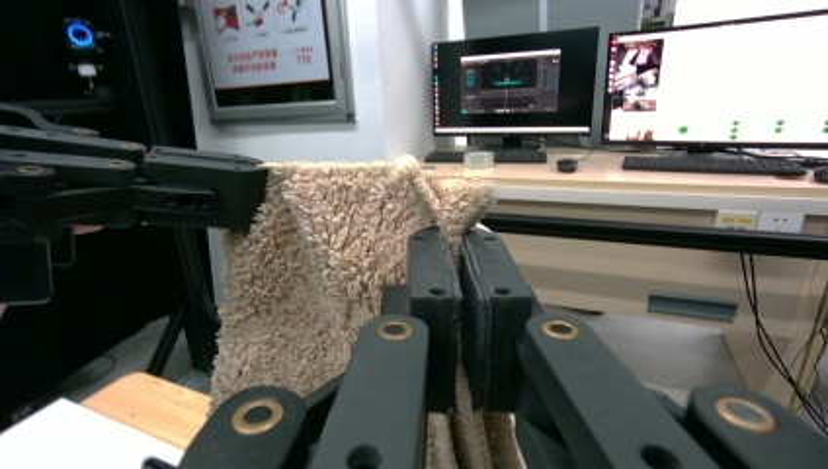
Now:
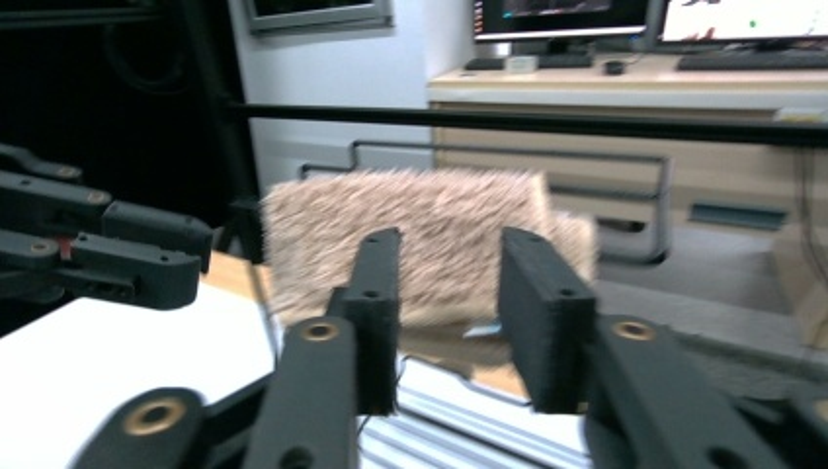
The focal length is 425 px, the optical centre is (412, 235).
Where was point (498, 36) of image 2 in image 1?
[457, 130]
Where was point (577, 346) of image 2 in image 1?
on the gripper
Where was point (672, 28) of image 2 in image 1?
[615, 129]
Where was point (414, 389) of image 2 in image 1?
out of view
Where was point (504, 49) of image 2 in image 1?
[462, 141]
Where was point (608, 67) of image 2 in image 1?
[561, 165]
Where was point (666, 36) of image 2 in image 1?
[611, 136]
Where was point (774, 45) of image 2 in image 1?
[703, 148]
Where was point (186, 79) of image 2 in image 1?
hidden
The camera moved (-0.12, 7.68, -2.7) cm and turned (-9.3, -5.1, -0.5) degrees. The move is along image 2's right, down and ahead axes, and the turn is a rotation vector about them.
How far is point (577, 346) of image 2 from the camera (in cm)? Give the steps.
In image 1: it moves with the camera, so can't triangulate
Depth ≈ 7.1 cm
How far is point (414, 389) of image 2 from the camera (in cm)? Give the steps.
In image 1: out of view, so can't triangulate
Depth ≈ 42.8 cm
